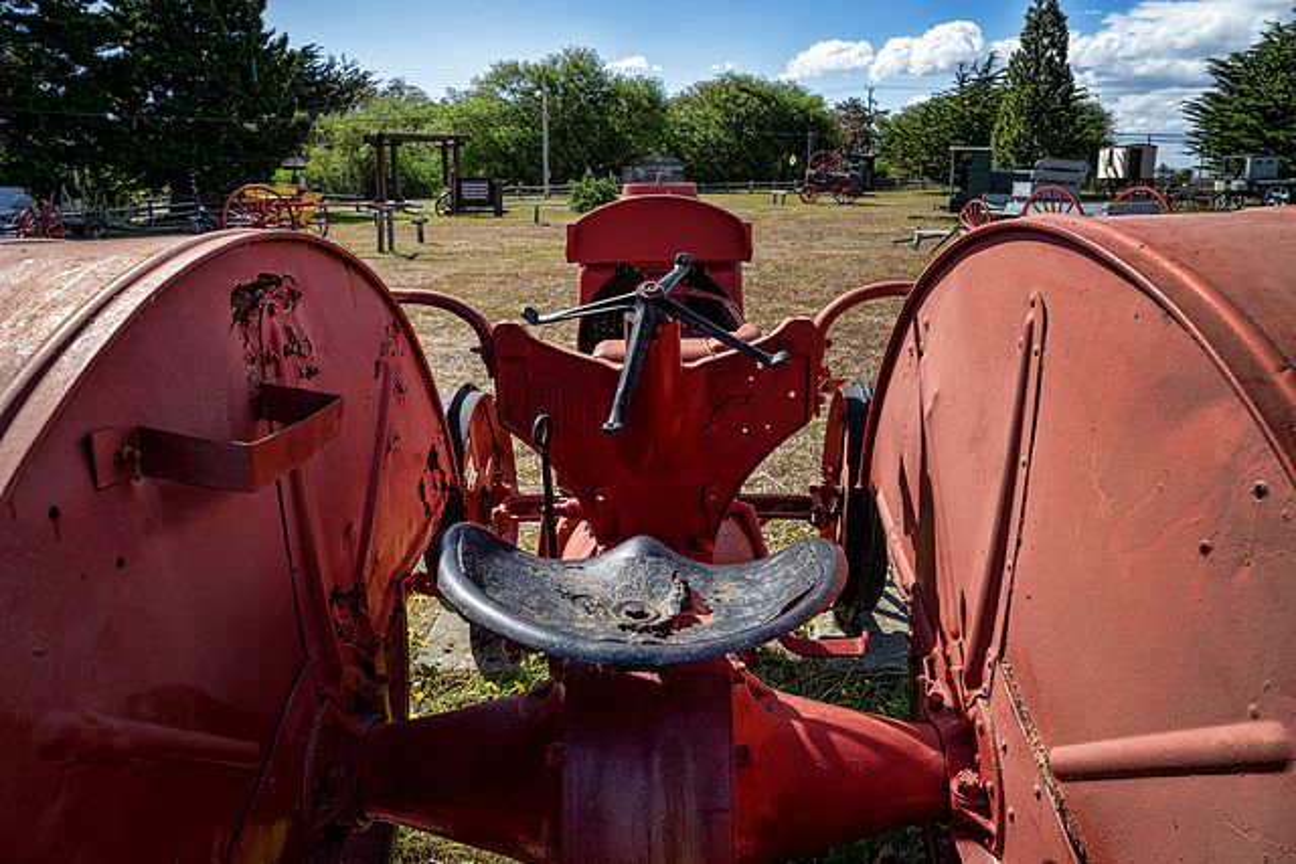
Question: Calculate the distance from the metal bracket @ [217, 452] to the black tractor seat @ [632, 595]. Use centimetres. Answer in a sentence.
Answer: A string stretched from the metal bracket @ [217, 452] to the black tractor seat @ [632, 595] would measure 51.1 cm.

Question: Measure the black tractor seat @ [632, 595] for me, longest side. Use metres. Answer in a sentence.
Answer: From one end to the other, the black tractor seat @ [632, 595] is roughly 0.458 m.

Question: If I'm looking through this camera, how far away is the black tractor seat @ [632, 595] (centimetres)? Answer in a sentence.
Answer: The distance between the lens and the black tractor seat @ [632, 595] is 134.4 cm.

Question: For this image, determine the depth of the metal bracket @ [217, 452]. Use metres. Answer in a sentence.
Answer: The distance from the camera to the metal bracket @ [217, 452] is 1.093 m.

